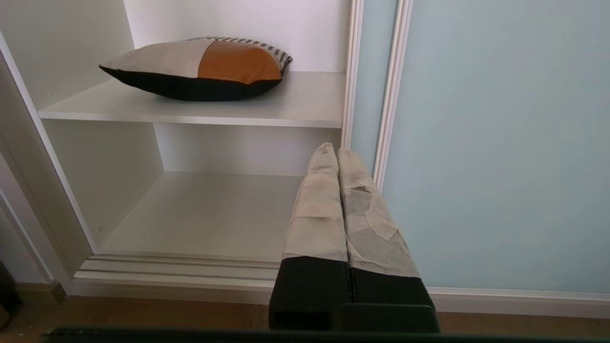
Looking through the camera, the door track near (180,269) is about 86.1 cm away.
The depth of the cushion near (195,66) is 67.8 cm.
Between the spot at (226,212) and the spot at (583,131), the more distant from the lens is the spot at (226,212).
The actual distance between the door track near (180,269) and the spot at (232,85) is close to 54.0 cm.
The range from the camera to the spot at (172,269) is 86.2 cm.
